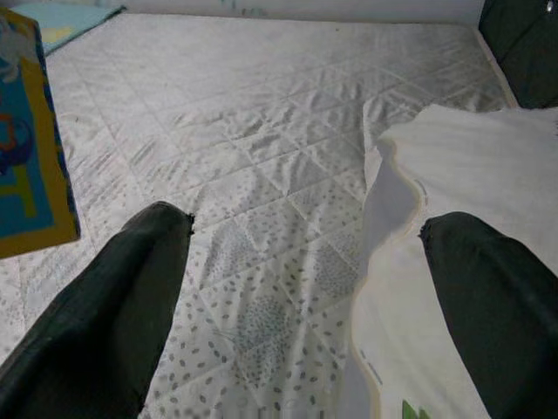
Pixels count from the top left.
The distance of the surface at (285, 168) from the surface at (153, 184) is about 229 millimeters.
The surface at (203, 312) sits 438 millimeters from the camera.
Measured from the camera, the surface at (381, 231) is 375 millimeters away.
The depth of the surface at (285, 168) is 633 millimeters.
